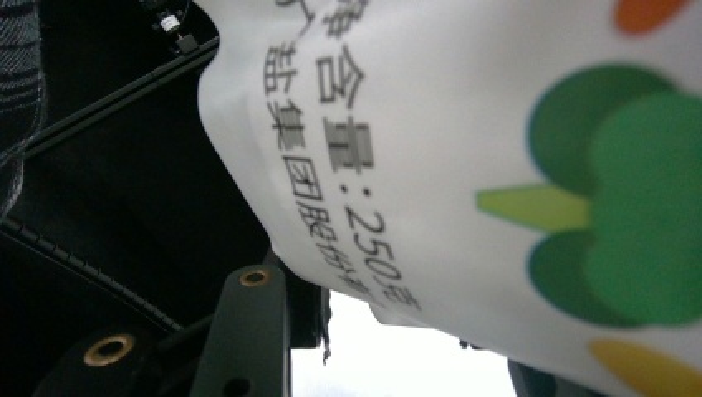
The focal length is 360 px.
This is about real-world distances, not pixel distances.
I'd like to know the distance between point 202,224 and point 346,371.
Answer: The distance from point 202,224 to point 346,371 is 84.4 cm.
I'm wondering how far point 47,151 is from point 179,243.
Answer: The 3D distance between point 179,243 and point 47,151 comes to 37.7 cm.
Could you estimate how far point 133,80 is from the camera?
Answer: From the lens, point 133,80 is about 86.7 cm away.
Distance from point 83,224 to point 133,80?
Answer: Measured point to point, point 133,80 and point 83,224 are 40.1 cm apart.
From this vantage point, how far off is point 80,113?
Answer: The distance between the lens and point 80,113 is 84.7 cm.
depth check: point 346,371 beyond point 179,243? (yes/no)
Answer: no
